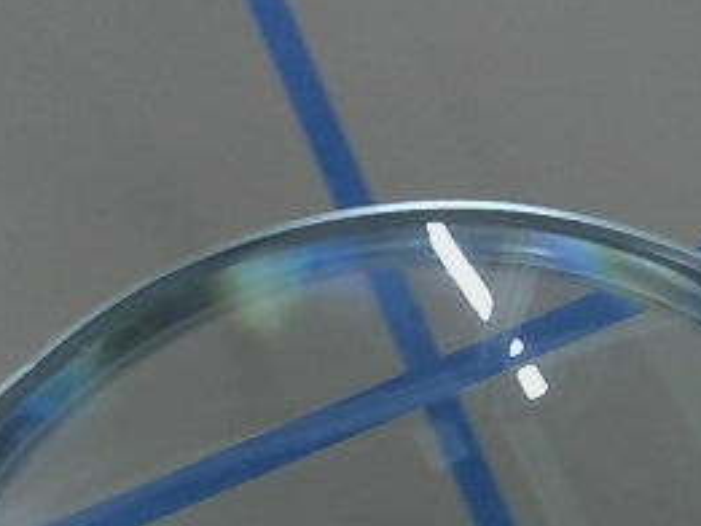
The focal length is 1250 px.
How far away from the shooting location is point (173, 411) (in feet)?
1.071

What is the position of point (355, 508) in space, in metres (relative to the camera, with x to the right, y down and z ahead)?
(0.001, 0.063, 0.320)

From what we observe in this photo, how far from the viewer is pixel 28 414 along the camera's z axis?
0.682 ft

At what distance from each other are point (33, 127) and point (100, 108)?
0.060ft

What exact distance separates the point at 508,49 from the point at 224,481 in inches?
5.43

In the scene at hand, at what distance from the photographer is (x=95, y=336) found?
0.682 ft

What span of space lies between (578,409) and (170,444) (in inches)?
4.16

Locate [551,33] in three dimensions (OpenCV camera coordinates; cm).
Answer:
(5.5, -6.2, 33.8)

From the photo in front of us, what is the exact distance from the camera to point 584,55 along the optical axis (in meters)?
0.338

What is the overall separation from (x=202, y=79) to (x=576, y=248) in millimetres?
153

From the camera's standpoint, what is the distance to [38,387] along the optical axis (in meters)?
0.207

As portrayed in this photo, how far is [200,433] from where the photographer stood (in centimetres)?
32.5

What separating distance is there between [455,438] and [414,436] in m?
0.011

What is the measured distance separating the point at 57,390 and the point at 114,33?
15.5 centimetres

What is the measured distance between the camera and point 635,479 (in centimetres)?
30.9

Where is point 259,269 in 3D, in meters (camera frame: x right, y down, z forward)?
(-0.016, 0.001, 0.214)

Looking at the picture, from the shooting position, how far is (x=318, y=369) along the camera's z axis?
1.076 feet

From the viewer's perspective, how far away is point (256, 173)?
33.7cm
